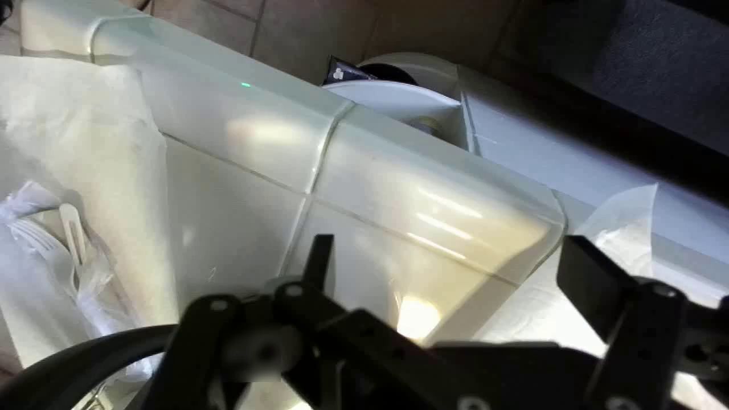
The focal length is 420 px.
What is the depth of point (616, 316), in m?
0.126
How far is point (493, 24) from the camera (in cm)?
106.2
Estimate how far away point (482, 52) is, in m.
1.093
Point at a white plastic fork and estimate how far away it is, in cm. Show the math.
Location: (52, 249)
Endpoints: (22, 219), (72, 279)
Size in the image = sqrt((72 - 22)**2 + (279 - 219)**2) = 78 px
Actual size ~ 5.7 cm
Depth = focal length * actual size / size in the image = 420 * 5.7 / 78 = 30.7 cm
